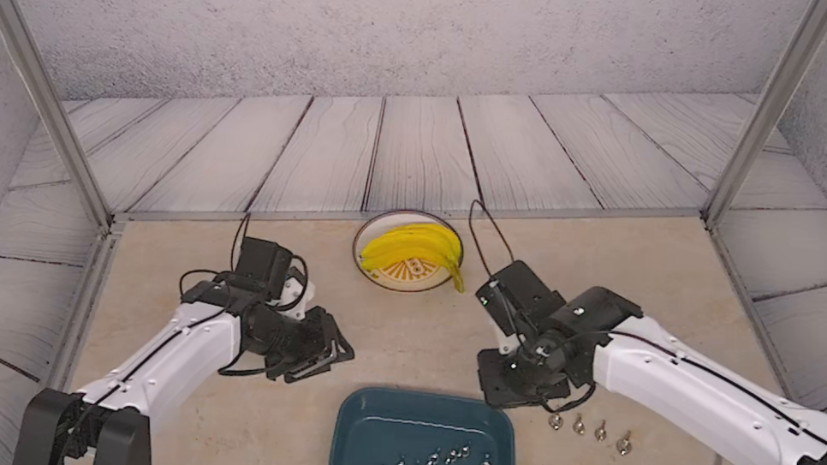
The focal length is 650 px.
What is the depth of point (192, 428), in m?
0.967
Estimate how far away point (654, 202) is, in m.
1.264
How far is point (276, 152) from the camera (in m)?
1.168
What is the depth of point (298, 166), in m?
1.191
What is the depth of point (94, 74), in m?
1.046
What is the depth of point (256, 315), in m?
0.678
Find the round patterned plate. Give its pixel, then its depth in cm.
(402, 276), 113.4 cm
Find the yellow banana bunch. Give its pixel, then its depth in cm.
(435, 243), 111.8 cm
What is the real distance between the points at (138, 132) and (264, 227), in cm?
27.9
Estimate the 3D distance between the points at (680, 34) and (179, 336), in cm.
87.3
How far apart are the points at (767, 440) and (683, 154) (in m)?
0.827
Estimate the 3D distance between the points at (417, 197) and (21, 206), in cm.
67.8
